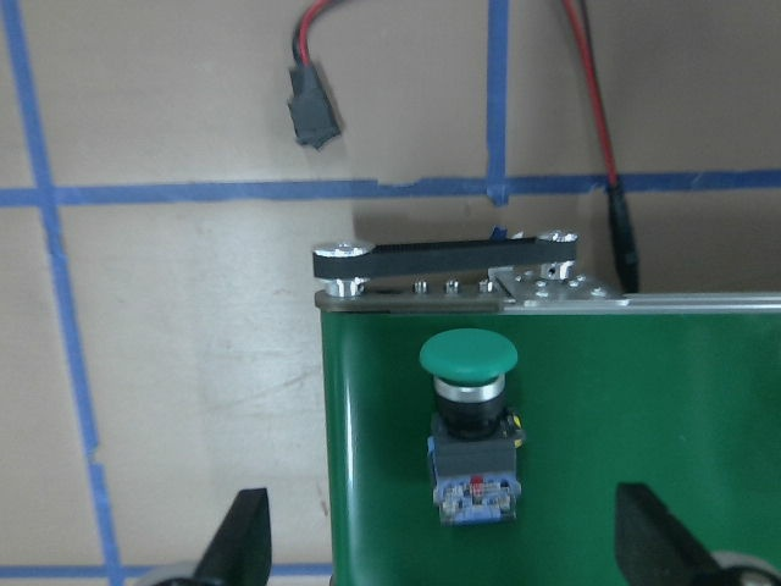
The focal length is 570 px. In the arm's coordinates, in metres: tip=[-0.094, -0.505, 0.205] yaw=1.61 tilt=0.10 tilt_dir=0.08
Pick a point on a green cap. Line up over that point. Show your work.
Green cap: pixel (467, 357)
Where the gripper would land: (422, 381)
Offset right in the picture ≈ 0.019 m
Offset up in the picture ≈ 0.016 m
Picture right, in the arm's axes = (cos(yaw), sin(yaw)) = (cos(1.61), sin(1.61)) = (-0.039, 0.999)
Picture up, in the arm's axes = (-sin(yaw), cos(yaw)) = (-0.999, -0.039)
Move = offset right * picture right + offset up * picture up = 0.019 * (-0.039, 0.999) + 0.016 * (-0.999, -0.039) = (-0.017, 0.018) m
New position = tip + move = (-0.094, -0.505) + (-0.017, 0.018) = (-0.111, -0.487) m
Length of the move = sqrt((-0.017)^2 + 0.018^2) = 0.025 m
Already lined up (within 0.02 m)? 0.025 >= 0.02, so no
